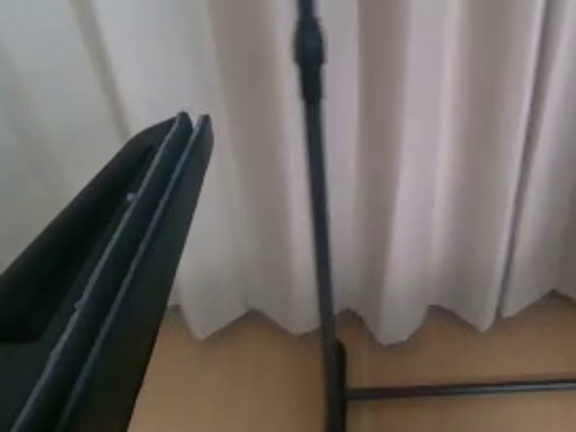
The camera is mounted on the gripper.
[request] From this vantage point, how far off is the point at (384, 240) in meters? Number only.
[reply] 1.26
[request] Of the point at (250, 320) and the point at (414, 147), which lies nearer to the camera?
[reply] point at (414, 147)
[request] Along the viewing direction, how far away is the point at (126, 106) in meters? Number only.
[reply] 1.11
[request] Camera-to-point at (403, 172) range in meters? Number only.
[reply] 1.16
[request] How far does the camera sit from the point at (170, 403) in meters? Number only.
[reply] 1.45
